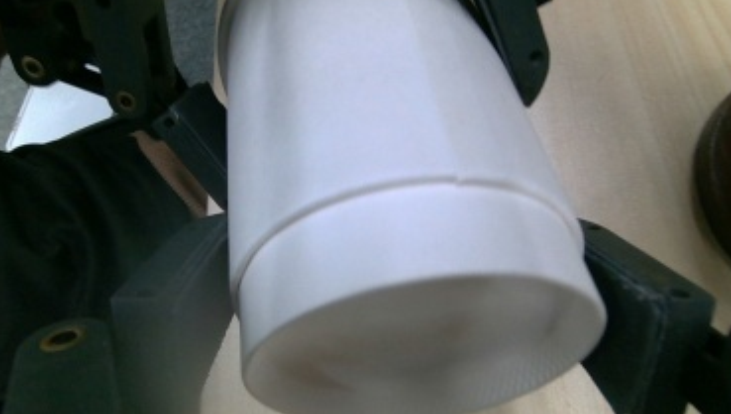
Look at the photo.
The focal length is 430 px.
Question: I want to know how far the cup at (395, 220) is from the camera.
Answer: 5.4 cm

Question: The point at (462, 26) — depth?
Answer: 7.8 cm

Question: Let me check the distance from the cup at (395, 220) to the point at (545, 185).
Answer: 2.6 cm

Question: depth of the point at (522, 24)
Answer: 9.2 cm

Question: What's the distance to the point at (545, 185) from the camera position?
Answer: 6.5 cm

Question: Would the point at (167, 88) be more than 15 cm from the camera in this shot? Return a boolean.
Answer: False

